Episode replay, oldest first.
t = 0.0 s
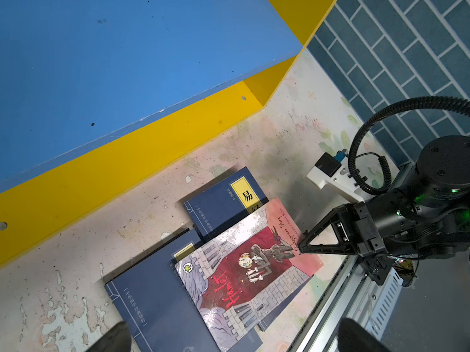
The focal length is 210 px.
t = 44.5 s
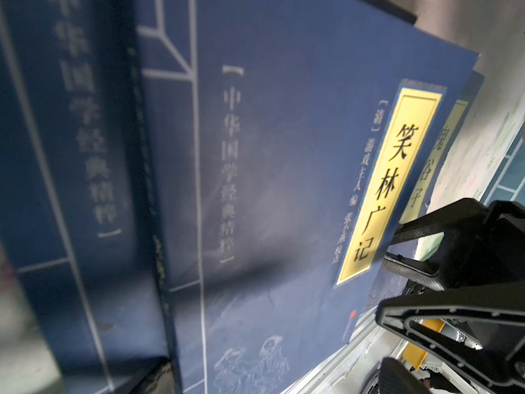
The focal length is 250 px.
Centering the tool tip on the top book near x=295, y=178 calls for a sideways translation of 0.3 in right.
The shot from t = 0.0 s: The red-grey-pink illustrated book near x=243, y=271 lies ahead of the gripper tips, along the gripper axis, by 7.3 in.
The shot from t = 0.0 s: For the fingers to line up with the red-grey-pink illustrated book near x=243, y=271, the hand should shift 0.7 in right.
